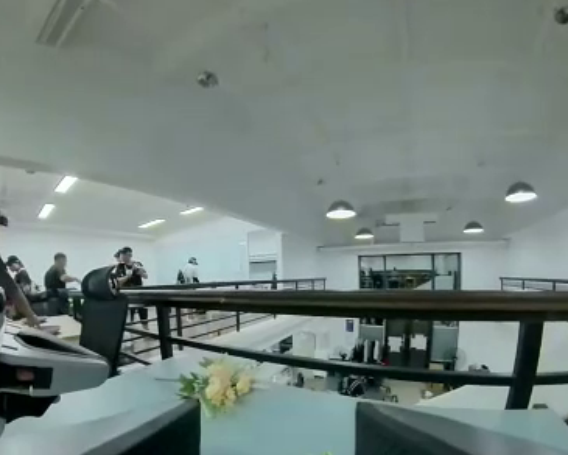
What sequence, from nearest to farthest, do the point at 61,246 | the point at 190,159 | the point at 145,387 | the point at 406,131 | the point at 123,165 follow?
1. the point at 145,387
2. the point at 123,165
3. the point at 190,159
4. the point at 406,131
5. the point at 61,246

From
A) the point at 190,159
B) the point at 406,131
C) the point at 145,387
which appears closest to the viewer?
the point at 145,387

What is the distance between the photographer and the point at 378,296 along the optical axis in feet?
1.915

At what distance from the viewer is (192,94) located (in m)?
2.984

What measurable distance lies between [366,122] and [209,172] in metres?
2.503

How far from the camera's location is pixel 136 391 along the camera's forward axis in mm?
459

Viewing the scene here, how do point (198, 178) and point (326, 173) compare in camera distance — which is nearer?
point (198, 178)

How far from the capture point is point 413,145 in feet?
13.005

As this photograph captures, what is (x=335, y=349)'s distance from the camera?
6.941 meters

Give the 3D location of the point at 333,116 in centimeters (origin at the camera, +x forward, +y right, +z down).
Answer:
(351.7, 73.4, -168.6)

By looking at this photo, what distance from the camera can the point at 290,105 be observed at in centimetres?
331.5

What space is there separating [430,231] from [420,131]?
10.967ft

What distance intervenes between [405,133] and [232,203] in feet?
10.231

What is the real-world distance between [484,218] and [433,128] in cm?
346.7

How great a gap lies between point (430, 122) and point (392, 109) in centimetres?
67.6

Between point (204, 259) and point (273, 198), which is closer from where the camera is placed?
point (273, 198)

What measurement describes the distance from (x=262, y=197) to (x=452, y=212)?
4816 mm

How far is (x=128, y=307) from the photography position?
931 millimetres

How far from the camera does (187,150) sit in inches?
124.09

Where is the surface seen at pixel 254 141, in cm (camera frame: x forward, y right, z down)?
(405.4, -48.9, -148.3)

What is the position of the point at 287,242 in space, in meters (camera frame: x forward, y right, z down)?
(6.213, 0.084, 0.379)

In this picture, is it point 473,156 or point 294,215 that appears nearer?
point 473,156

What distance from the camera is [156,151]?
2.760m
